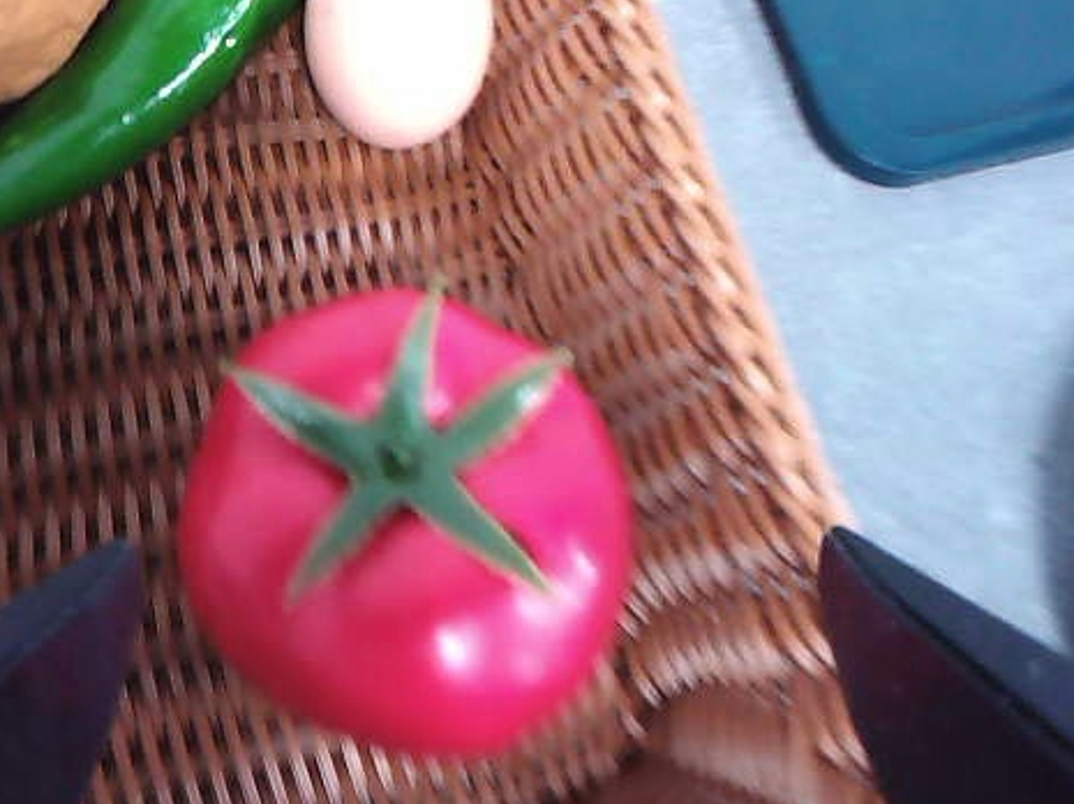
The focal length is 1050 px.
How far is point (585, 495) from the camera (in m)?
0.177
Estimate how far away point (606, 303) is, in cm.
23.0
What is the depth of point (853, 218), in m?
0.294
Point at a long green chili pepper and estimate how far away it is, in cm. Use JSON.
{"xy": [132, 42], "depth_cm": 23.4}
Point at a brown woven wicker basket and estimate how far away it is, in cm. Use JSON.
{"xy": [652, 250], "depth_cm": 21.8}
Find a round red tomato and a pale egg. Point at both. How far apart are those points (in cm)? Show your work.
Round red tomato: pixel (403, 530), depth ≈ 16.7 cm
Pale egg: pixel (400, 19), depth ≈ 23.2 cm
Difference across the image ≈ 10.0 cm
Depth difference = 23.2 - 16.7 = 6.5 cm
Total distance = √(difference across the image² + depth difference²) = √(10.0² + 6.5²) = 11.9 cm
